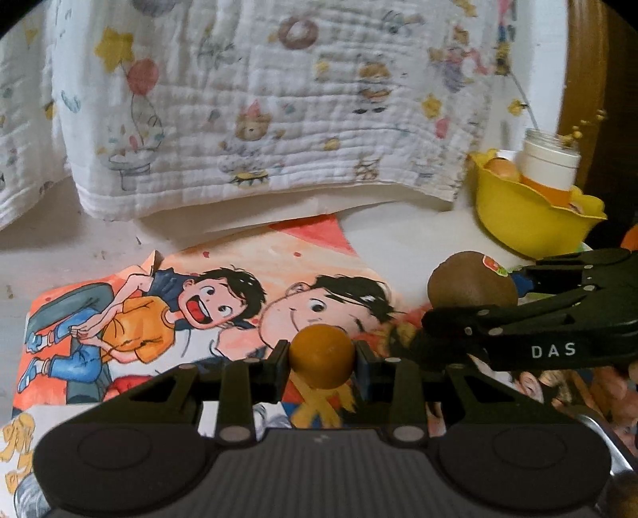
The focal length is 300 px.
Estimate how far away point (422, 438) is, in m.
0.056
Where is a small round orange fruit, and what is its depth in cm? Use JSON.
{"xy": [322, 351], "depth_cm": 13.3}
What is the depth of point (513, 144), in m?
0.397
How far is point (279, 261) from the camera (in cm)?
29.5
